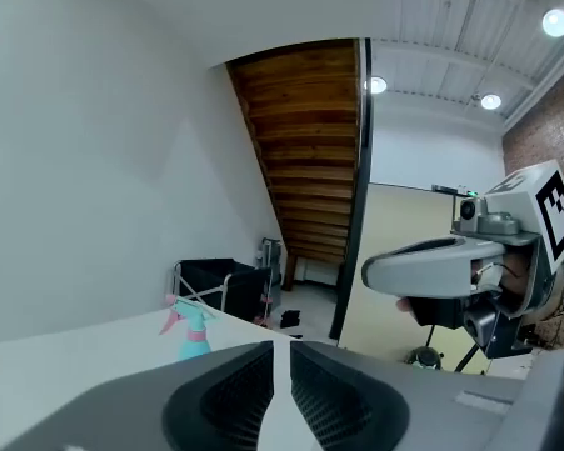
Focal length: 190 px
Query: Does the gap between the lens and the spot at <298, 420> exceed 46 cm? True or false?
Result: false
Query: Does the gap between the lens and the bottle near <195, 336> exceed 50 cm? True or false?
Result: false
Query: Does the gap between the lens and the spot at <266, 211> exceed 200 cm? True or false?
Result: true
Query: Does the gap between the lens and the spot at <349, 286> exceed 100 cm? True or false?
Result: true
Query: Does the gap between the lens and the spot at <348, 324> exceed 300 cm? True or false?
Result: false
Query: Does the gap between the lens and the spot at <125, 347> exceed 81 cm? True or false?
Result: false
